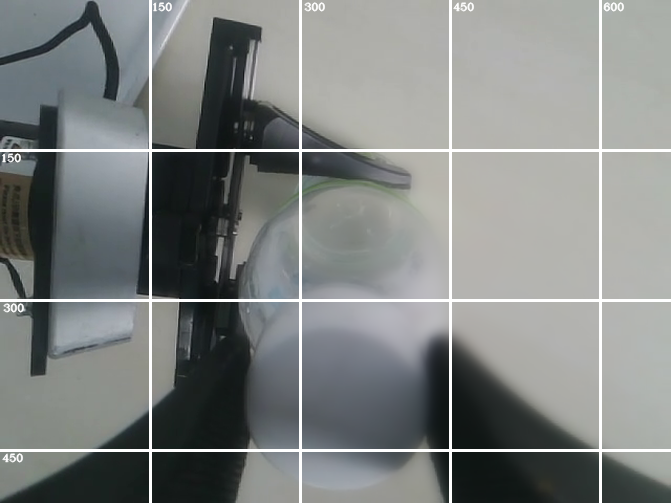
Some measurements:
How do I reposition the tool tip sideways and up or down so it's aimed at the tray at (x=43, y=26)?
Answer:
19.3cm to the left, 8.0cm up
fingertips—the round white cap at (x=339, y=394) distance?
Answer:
about 1.7cm
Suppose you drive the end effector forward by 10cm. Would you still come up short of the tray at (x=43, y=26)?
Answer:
yes
